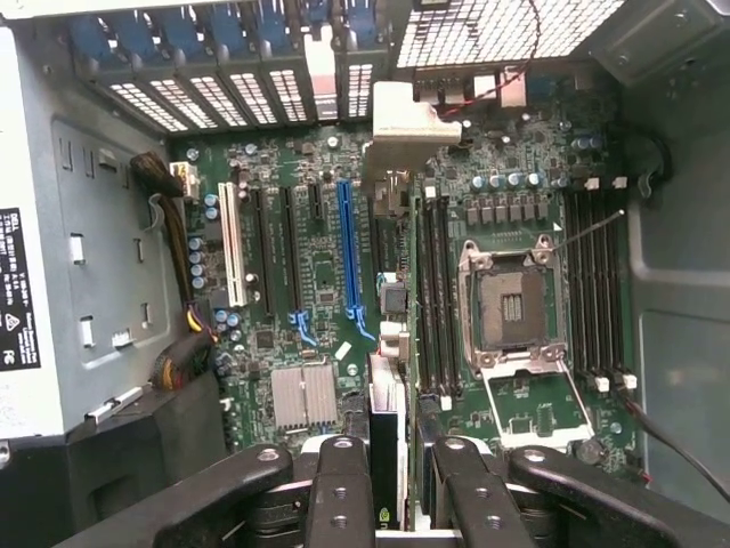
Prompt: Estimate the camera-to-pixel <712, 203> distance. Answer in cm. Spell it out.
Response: twenty-six centimetres

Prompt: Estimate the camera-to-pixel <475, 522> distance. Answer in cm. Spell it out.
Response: seven centimetres

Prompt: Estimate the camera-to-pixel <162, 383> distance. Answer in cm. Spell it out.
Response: twenty-six centimetres

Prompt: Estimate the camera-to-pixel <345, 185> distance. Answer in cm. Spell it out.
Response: thirty-two centimetres

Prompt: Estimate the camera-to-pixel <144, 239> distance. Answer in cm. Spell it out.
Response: twenty-seven centimetres

